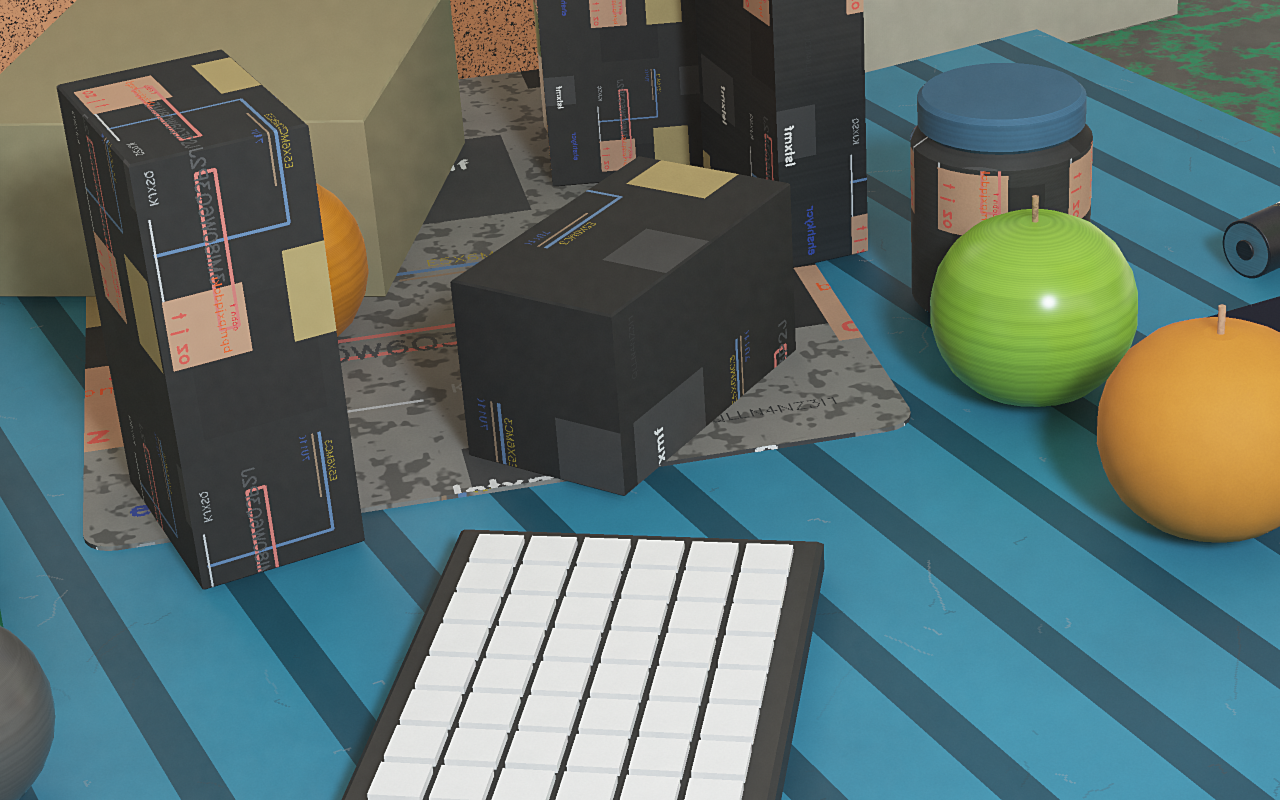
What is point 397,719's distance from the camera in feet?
2.452

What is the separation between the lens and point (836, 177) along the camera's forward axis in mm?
1040

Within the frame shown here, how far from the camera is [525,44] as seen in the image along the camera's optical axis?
5.037 ft

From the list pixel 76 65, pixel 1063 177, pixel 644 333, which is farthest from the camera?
pixel 76 65

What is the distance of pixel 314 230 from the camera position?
2.651ft

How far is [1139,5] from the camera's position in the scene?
394.6cm

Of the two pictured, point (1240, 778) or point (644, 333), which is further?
point (644, 333)

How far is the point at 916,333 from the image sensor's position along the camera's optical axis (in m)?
0.993

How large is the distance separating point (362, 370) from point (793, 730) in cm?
31.5

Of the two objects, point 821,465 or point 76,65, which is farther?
point 76,65

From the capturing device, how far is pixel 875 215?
1102 millimetres

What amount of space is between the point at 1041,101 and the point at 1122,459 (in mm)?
200

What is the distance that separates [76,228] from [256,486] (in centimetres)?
26.9

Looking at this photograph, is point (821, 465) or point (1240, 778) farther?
point (821, 465)

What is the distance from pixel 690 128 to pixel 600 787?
0.502m

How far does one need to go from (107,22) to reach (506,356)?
14.80 inches

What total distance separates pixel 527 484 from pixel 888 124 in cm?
38.5

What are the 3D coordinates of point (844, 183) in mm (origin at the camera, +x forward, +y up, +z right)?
(1043, 95, 90)

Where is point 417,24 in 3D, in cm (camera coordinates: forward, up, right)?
(111.9, 17.7, -10.5)

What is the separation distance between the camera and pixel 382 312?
1039mm

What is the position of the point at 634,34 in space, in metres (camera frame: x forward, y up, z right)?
(1.118, 0.172, -0.003)

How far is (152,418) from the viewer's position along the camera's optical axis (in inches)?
33.23

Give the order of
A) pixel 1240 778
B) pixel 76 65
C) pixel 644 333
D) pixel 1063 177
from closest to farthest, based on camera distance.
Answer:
1. pixel 1240 778
2. pixel 644 333
3. pixel 1063 177
4. pixel 76 65
